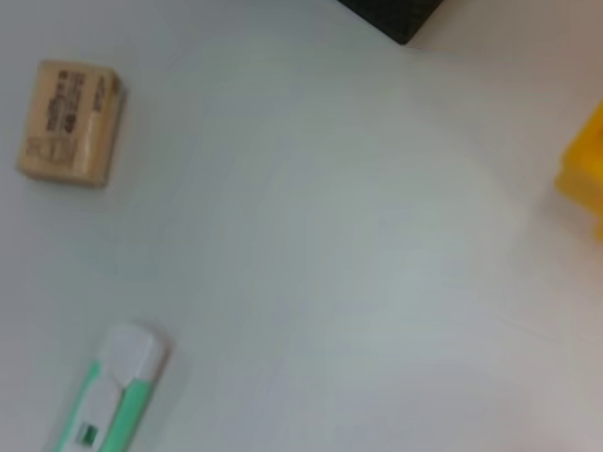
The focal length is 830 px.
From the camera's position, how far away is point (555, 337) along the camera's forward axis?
0.703 feet

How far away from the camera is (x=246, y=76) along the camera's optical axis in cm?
23.6

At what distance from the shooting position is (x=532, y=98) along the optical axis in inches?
8.96

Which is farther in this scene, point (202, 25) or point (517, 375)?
point (202, 25)

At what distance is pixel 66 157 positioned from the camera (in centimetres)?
22.2

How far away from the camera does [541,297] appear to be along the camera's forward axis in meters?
0.216

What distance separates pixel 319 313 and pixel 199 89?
0.073 meters

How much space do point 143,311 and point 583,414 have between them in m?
0.116

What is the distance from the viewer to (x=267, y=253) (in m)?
0.225

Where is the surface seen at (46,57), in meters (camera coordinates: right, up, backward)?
(-0.074, 0.049, -0.242)

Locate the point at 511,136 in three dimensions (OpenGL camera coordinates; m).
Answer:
(0.057, 0.024, -0.226)

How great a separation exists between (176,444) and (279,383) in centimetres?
3.0

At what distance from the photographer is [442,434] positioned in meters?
0.211

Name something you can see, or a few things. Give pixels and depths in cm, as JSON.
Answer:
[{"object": "tan eraser", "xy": [72, 121], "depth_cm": 22.4}]

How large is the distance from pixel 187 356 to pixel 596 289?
108mm

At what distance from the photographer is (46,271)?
22.8 centimetres
